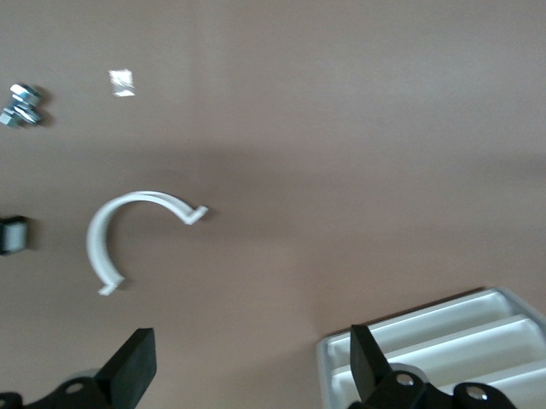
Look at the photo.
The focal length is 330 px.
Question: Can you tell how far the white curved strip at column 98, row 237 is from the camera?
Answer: 463 millimeters

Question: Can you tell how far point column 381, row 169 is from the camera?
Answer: 438 millimeters

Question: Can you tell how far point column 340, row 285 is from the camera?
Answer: 485 millimeters

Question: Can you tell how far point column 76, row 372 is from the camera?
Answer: 538 millimeters

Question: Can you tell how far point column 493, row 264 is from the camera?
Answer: 471 millimeters

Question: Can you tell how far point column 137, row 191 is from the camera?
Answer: 454 millimeters

